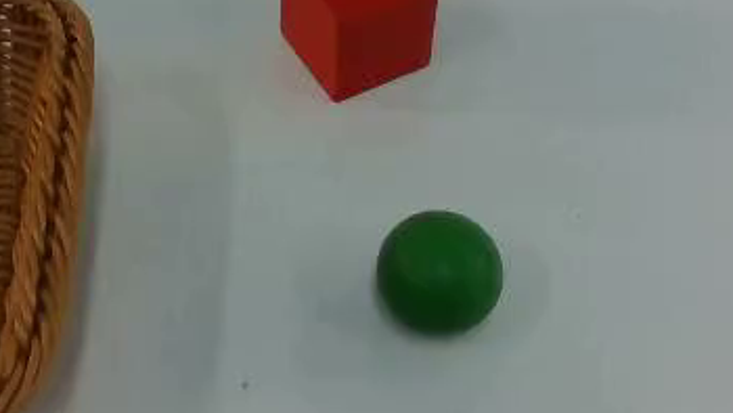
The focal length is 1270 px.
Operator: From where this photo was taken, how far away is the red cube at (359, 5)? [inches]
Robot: 19.7 in.
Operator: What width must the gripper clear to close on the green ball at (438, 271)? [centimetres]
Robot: 4.4 cm.
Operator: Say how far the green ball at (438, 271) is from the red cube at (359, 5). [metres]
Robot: 0.124 m.
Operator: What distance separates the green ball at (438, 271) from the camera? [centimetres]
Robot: 42.9 cm.
